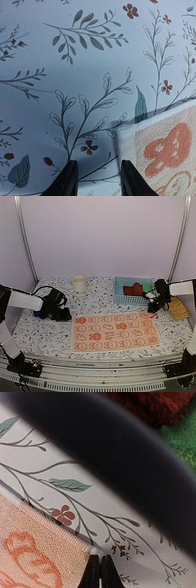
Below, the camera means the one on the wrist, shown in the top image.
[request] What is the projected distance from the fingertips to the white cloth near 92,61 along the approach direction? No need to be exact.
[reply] around 4 cm
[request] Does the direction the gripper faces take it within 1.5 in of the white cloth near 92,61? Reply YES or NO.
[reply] NO
